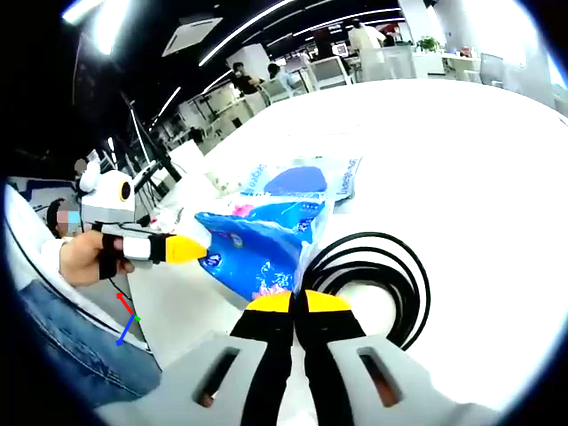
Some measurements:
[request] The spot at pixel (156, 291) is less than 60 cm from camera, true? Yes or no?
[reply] yes
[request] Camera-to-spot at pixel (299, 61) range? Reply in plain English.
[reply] The camera is 274 cm from the spot at pixel (299, 61).
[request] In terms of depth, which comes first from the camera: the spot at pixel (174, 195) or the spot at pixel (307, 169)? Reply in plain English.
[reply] The spot at pixel (307, 169).
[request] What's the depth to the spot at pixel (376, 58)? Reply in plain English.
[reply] Somewhere near 103 cm.
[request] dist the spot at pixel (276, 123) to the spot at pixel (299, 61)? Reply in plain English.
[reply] It comes to 317 cm.
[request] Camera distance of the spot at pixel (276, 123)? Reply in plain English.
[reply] Maybe 66 cm.
